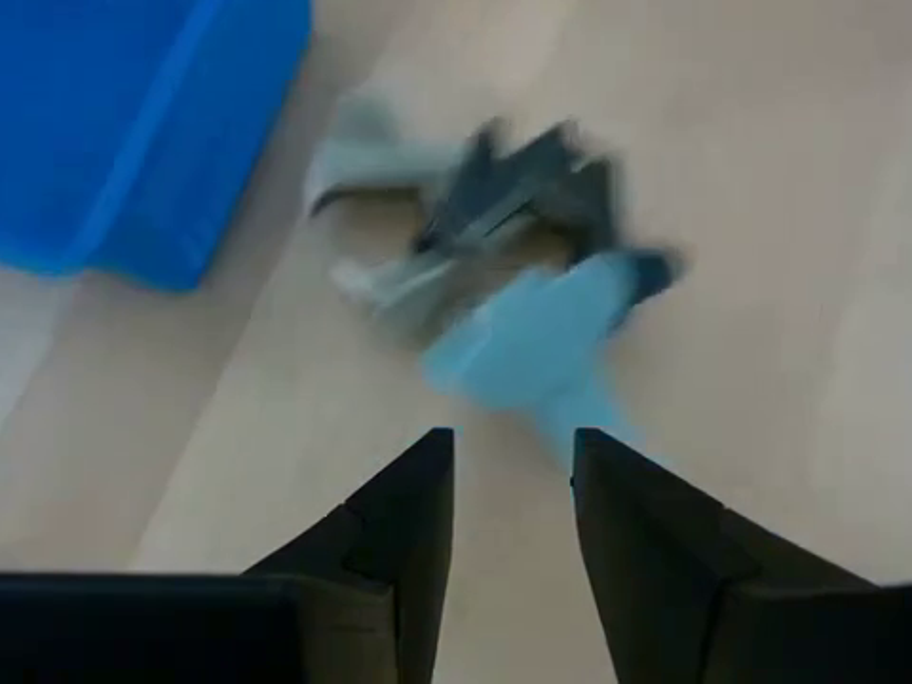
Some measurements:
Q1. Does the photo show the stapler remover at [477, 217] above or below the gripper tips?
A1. Above.

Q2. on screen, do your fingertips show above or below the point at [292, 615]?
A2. Above.

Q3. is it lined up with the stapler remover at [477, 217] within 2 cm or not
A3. No.

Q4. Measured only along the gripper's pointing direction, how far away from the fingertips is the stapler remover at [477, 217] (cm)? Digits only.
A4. 3.6

